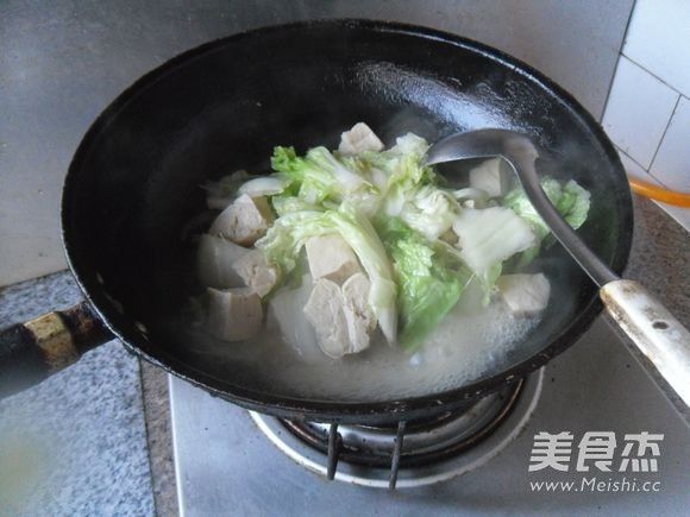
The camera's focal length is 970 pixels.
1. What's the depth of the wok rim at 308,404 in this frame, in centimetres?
Roughly 49.7 cm.
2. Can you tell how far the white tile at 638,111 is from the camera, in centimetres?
Its depth is about 81.5 cm.
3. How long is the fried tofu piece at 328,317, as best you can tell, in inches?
2.0 in or so.
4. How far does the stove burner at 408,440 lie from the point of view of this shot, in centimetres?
It's roughly 62.8 cm from the lens.
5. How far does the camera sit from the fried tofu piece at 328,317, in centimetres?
Roughly 60.6 cm.
